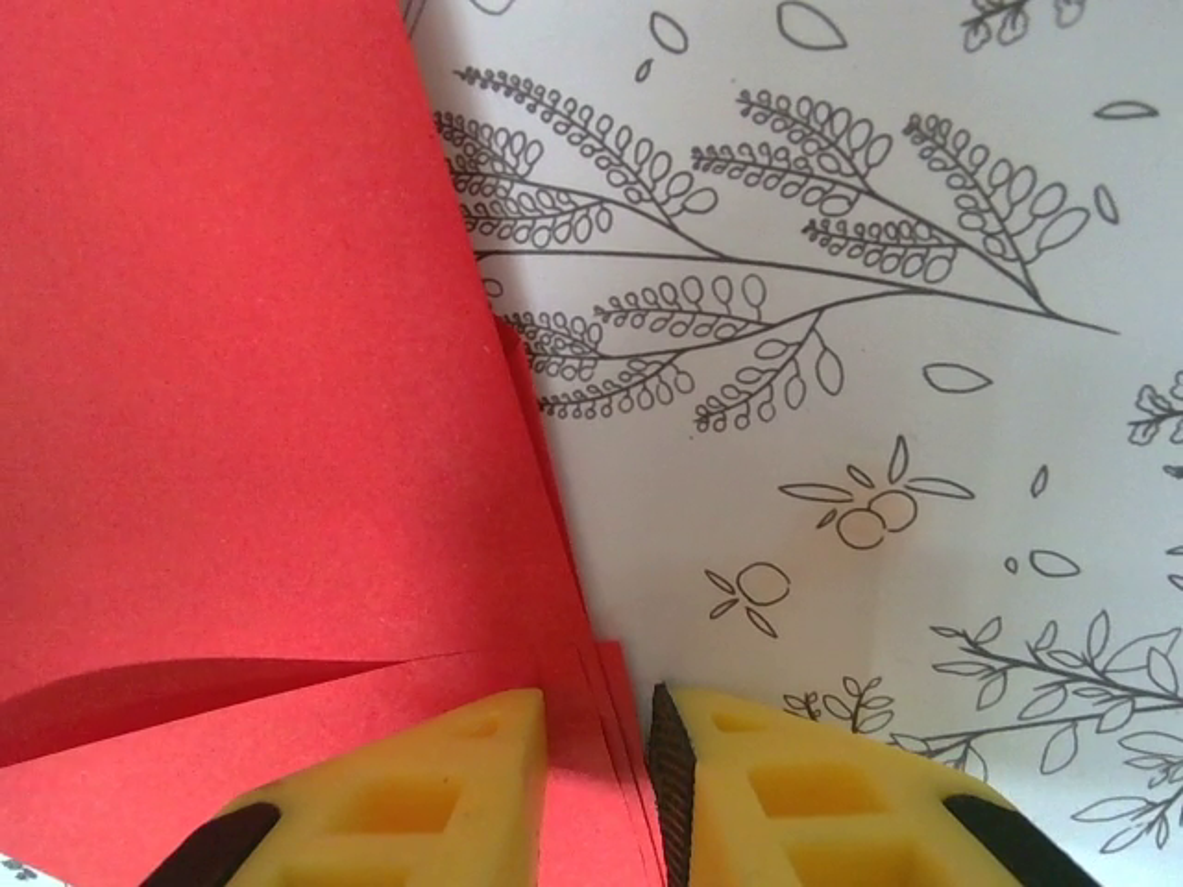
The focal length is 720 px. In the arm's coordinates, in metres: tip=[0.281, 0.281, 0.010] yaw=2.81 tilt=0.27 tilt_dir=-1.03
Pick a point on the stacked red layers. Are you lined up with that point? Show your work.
Stacked red layers: pixel (243, 370)
Going straight down, the gripper lands at: (606, 717)
Error right in the image ≈ -0.043 m
Error up in the image ≈ 0.045 m
Image right, in the arm's axes = (cos(yaw), sin(yaw)) = (cos(2.81), sin(2.81)) = (-0.946, 0.326)
Image up, in the arm's axes = (-sin(yaw), cos(yaw)) = (-0.326, -0.946)
Move = error right · image right + error up · image up = -0.043 · (-0.946, 0.326) + 0.045 · (-0.326, -0.946) = (0.026, -0.057) m
Goal = tip + move = (0.281, 0.281) + (0.026, -0.057) = (0.307, 0.224) m
Length of the move = √(0.026² + (-0.057)²) = 0.063 m
Lined up (within 0.02 m)? 0.063 ≥ 0.02, so no
